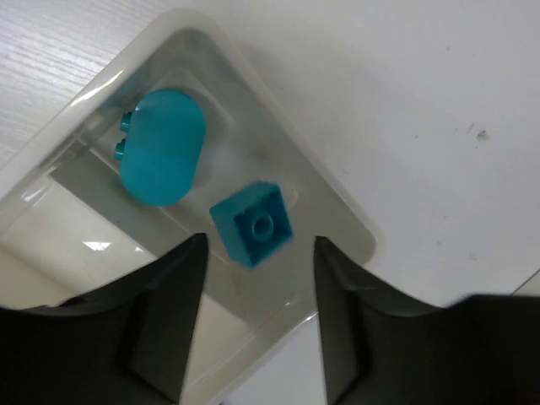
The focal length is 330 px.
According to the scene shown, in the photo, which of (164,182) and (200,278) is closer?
(200,278)

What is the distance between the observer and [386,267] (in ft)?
0.967

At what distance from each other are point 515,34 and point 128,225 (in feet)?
0.975

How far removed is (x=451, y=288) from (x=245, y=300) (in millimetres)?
229

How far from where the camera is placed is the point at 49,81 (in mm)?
183

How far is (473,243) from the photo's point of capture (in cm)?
31.1

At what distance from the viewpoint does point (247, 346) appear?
18.1 centimetres

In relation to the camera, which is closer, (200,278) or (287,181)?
(200,278)

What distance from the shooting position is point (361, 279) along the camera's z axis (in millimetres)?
93

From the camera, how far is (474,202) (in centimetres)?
29.2

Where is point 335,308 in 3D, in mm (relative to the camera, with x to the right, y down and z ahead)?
(19, 29, 95)

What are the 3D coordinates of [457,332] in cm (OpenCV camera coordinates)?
(2.2, 1.5, 3.9)

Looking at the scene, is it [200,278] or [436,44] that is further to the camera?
[436,44]

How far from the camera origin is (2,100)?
18.1 centimetres

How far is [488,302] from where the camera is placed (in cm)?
3.4

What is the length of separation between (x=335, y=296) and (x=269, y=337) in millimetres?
94

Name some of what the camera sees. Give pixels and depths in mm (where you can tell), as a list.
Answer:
- square cyan brick [251,224]
- rounded cyan brick [162,148]: 176 mm
